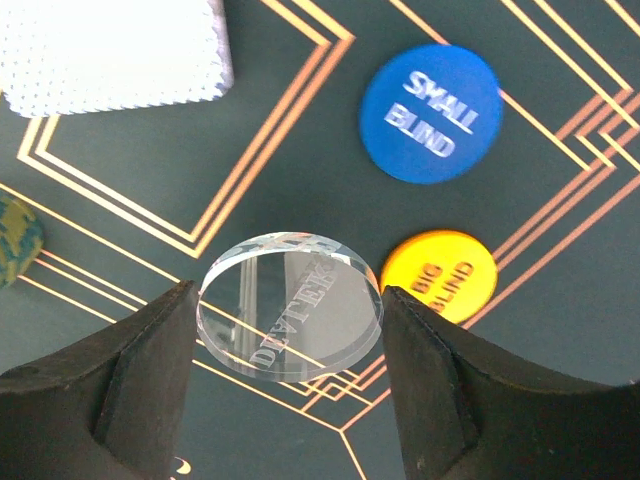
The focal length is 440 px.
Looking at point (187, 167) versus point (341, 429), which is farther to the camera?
point (341, 429)

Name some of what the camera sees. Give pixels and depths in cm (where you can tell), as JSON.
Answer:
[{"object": "clear engraved dealer disc", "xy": [289, 305]}, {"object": "blue-backed card deck", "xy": [102, 50], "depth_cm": 11.6}]

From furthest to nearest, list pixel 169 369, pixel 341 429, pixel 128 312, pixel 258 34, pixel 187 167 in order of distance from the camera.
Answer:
pixel 341 429 → pixel 128 312 → pixel 187 167 → pixel 258 34 → pixel 169 369

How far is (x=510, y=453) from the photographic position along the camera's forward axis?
62 mm

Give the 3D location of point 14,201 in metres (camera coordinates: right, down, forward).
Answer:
(-0.122, -0.015, 0.166)

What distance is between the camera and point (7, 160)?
160mm

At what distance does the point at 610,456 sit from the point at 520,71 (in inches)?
5.39

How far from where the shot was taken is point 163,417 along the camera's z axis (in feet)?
0.347

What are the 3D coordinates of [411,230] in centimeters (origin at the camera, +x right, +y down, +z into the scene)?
(3.8, -0.4, 18.2)

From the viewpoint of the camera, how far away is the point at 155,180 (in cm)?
16.7

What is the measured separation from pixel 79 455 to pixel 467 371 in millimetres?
65

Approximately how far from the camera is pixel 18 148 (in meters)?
0.158

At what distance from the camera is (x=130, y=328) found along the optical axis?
99mm

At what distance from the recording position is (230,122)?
0.157 m

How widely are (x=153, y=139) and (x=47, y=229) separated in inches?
2.54

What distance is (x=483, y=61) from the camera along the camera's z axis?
0.478ft

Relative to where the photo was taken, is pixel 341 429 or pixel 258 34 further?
pixel 341 429

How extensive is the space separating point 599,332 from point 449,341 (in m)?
0.161
